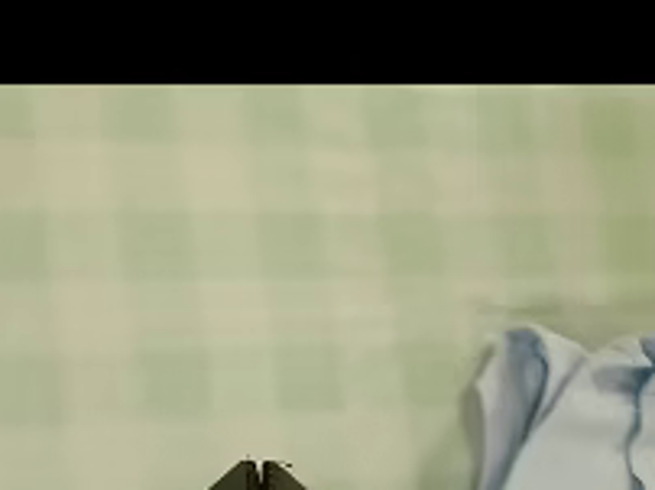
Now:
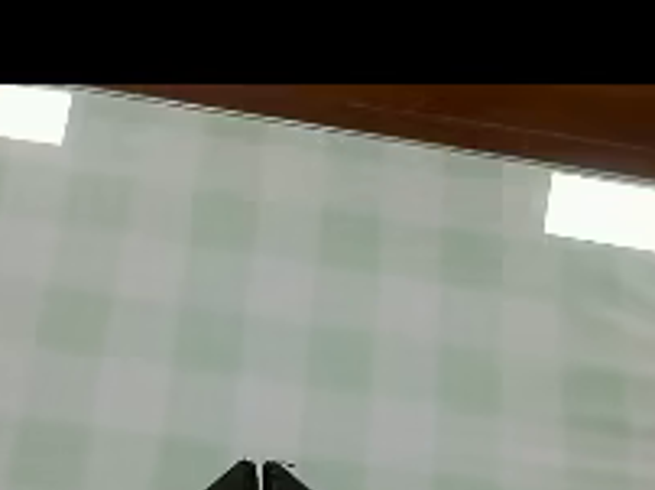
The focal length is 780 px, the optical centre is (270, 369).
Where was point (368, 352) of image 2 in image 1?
[55, 240]
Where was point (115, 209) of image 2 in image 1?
out of view
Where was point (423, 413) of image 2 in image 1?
[123, 299]
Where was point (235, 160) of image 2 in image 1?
out of view
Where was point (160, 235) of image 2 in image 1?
out of view
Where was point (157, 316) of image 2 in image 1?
out of view
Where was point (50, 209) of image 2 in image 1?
out of view
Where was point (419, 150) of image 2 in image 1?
out of view
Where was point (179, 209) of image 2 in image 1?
out of view
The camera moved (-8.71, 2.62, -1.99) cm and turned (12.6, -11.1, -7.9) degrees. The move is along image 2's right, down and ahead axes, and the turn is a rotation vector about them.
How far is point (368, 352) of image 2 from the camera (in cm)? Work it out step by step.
Match in image 1: (55, 240)
Lens distortion: small
Without the rotation = (55, 240) rotated by (-12.6, 11.1, 7.9) degrees = (220, 397)
Disparity in x = 220 − 368 = -148 px
Pixels from centre = 220 − 270 = -50 px
Depth = (focal length × move right − pixels from centre × move ahead) ÷ disparity = (780 × (-8.71) − (-50) × (-1.99)) ÷ (-148) = (-6793.8 − 99.5) ÷ (-148) = -6893.3 ÷ (-148) = 46.6 cm
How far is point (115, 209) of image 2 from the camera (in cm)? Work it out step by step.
Match in image 1: out of view, so can't triangulate
Depth ≈ 47.9 cm
